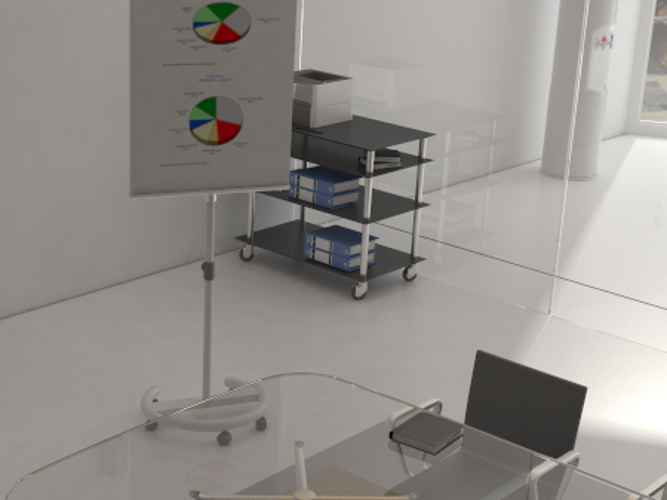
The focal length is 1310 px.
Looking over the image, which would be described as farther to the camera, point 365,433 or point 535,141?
point 535,141

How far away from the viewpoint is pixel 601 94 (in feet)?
21.7

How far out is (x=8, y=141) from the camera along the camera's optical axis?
6.39 meters

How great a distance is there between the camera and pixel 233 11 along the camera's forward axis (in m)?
5.08

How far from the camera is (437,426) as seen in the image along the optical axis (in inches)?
157

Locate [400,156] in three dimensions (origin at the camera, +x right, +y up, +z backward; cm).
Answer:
(36, 50, -705)

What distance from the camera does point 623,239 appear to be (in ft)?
21.9

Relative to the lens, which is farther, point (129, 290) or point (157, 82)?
point (129, 290)

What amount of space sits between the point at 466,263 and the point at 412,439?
3523 mm

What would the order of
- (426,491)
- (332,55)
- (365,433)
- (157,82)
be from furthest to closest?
(332,55), (157,82), (365,433), (426,491)

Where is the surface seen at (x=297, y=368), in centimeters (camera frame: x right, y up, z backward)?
(-17, -56, -622)

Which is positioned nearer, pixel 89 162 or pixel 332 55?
pixel 89 162

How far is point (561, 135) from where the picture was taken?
22.3ft

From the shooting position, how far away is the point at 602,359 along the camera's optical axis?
653 centimetres

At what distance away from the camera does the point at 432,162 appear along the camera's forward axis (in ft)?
24.2

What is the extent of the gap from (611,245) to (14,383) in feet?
10.00

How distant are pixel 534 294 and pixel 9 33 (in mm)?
3033

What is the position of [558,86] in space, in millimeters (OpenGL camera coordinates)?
(1146, 830, -6751)

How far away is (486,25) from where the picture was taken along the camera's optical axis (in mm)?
6954

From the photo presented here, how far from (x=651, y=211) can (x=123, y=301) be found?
2752 millimetres

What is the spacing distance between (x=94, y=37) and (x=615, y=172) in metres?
2.71

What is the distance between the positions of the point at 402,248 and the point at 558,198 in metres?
1.11

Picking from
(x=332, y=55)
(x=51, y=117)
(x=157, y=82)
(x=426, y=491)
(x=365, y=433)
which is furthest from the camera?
(x=332, y=55)
